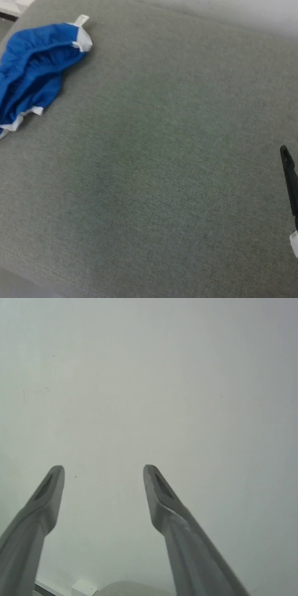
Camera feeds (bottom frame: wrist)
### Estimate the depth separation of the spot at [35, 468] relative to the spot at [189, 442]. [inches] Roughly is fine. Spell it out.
Nine inches

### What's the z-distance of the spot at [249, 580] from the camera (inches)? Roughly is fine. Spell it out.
Twenty-one inches

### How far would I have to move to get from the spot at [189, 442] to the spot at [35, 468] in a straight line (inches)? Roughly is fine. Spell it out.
Twenty-five inches

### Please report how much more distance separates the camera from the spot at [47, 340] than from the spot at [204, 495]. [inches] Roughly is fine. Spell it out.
Five inches

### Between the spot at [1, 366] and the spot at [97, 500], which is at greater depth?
The spot at [1, 366]

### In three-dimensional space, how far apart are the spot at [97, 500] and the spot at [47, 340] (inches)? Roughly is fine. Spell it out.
Twenty-four inches

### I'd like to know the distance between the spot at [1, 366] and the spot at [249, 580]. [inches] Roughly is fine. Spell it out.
Forty-seven inches

